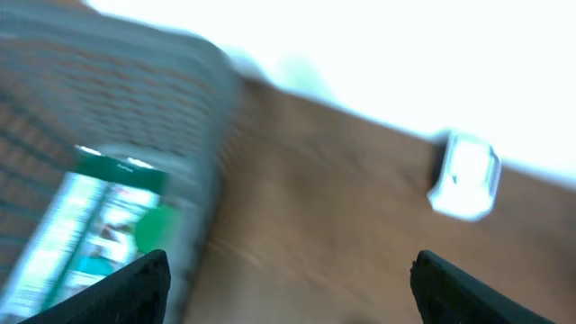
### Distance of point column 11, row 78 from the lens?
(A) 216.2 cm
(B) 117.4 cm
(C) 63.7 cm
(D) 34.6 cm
D

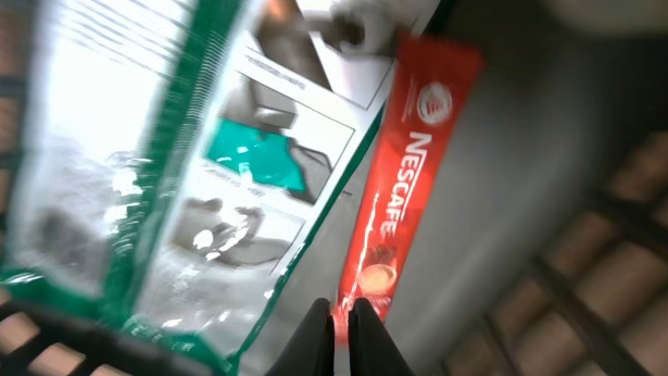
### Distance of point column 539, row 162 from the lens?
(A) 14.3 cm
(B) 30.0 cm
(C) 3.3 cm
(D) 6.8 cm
A

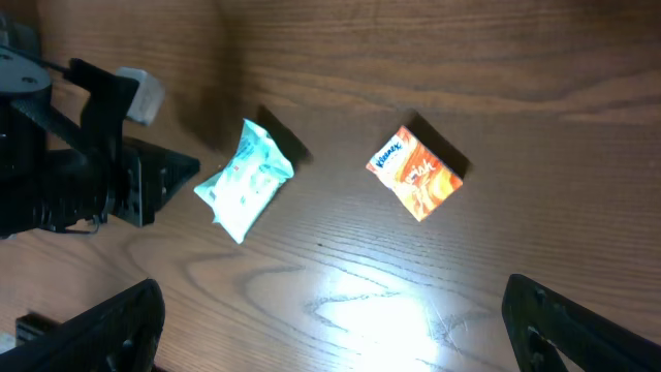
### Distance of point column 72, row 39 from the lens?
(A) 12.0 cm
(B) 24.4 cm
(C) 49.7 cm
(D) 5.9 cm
C

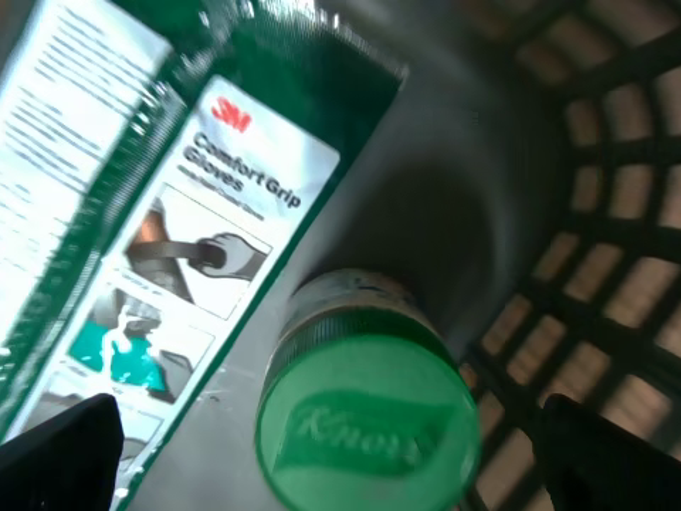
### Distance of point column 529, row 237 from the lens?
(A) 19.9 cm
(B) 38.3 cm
A

